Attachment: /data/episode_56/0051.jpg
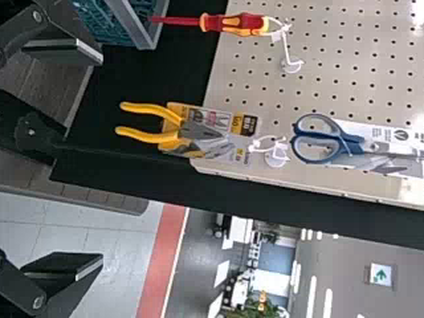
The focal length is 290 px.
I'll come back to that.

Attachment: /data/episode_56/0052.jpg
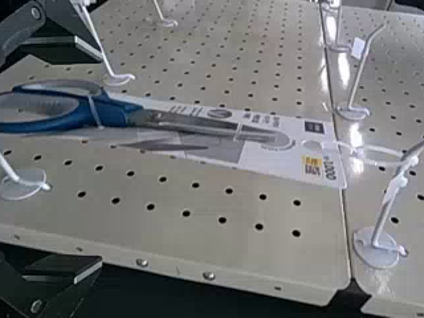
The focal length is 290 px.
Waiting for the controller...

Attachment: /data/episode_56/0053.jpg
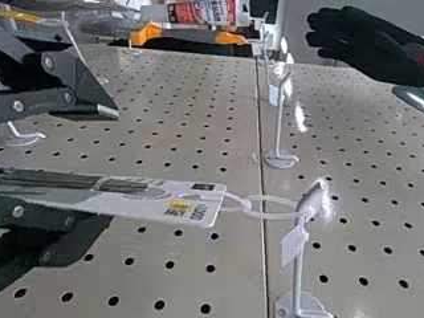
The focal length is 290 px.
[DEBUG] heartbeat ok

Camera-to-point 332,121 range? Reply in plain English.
I'd say 15.6 in.

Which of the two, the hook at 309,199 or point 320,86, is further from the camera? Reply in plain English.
Farther: point 320,86

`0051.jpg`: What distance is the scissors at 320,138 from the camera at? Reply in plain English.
Around 13.7 in.

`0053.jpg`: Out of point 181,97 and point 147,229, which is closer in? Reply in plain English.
Looks like point 147,229.

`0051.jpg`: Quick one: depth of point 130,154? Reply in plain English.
Maybe 20.3 in.

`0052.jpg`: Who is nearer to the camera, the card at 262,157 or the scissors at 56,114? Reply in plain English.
The card is closer to the camera.

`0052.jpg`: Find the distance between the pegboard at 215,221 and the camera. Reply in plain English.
It's 8.8 in away.

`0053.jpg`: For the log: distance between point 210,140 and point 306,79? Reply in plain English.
Approximately 11.7 in.

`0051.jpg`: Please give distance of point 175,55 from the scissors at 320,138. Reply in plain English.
roughly 14.3 in

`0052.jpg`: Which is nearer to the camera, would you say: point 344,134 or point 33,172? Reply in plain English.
That's point 33,172.

